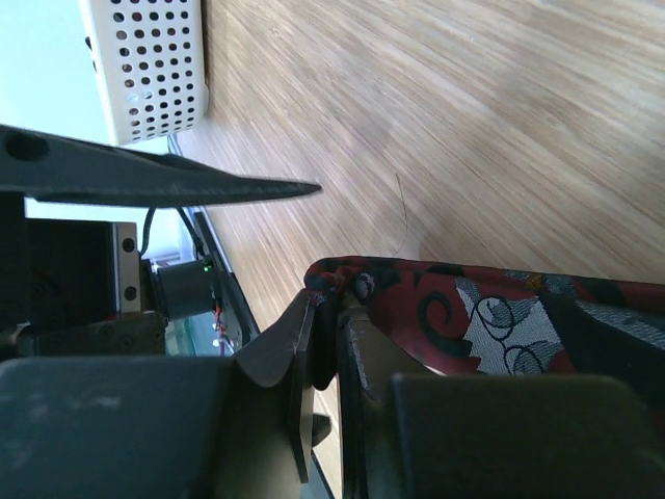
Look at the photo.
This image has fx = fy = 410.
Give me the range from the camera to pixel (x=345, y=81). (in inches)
~6.6 inches

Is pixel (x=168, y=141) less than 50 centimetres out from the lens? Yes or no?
no

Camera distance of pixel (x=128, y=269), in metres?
~0.162 metres

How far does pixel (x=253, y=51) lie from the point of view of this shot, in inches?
~10.0 inches

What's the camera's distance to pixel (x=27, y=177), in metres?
~0.106 metres

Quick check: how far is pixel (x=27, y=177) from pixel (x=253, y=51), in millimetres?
~184 millimetres

